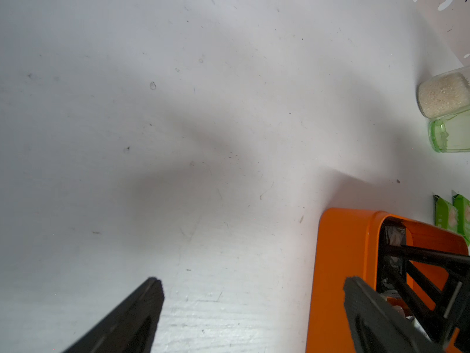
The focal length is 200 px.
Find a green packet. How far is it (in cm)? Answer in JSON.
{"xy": [462, 204], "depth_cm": 35.3}
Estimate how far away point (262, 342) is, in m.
0.167
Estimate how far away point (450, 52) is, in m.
0.433
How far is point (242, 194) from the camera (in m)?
0.171
